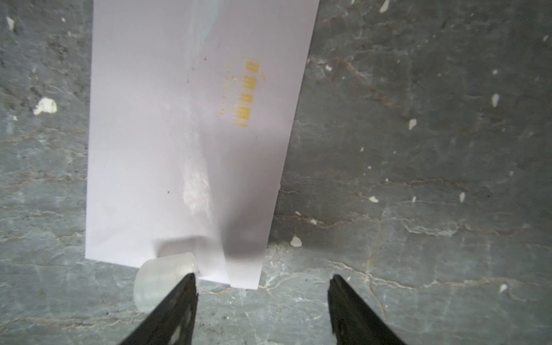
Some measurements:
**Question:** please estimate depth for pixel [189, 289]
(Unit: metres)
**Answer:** 0.084

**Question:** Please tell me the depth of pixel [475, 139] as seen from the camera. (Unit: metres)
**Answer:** 0.118

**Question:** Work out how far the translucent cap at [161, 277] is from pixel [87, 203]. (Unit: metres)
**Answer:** 0.060

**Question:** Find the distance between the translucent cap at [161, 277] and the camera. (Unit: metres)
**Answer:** 0.111

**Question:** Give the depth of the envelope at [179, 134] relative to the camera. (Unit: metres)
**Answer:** 0.108

